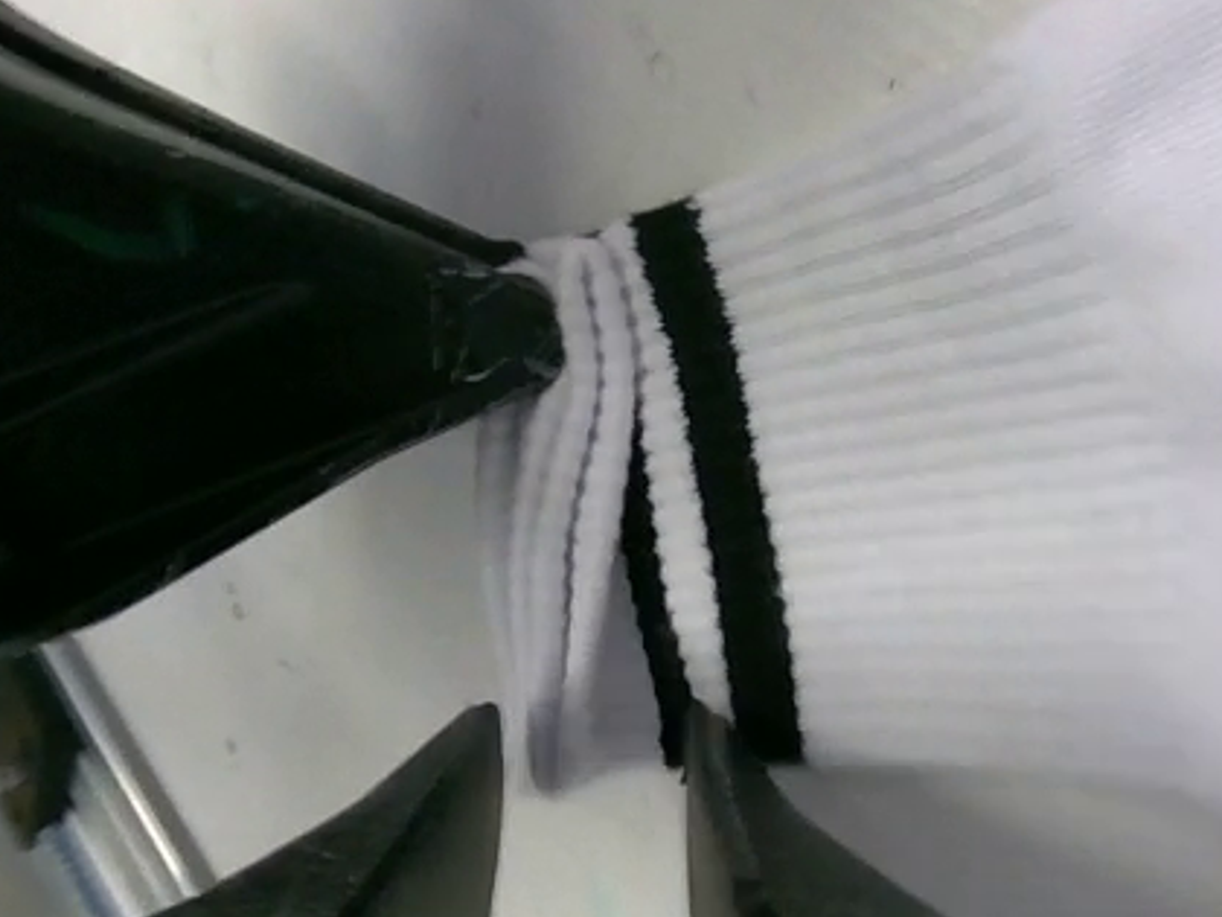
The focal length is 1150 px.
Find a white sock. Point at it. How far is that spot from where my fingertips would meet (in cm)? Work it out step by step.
Where the fingertips would meet: at (590, 739), depth ≈ 14.9 cm
White sock: at (1057, 426), depth ≈ 11.4 cm
Forward = object depth − fingertip depth = 11.4 − 14.9 = -3.5 cm
Right of the fingertips ≈ 4.8 cm
Down from the fingertips ≈ -3.5 cm
Total distance = √(forward² + right² + down²) = √((-3.5)² + 4.8² + (-3.5)²) = 6.9 cm
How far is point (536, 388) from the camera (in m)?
0.156
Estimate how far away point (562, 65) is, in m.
0.153
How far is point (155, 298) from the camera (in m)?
0.127
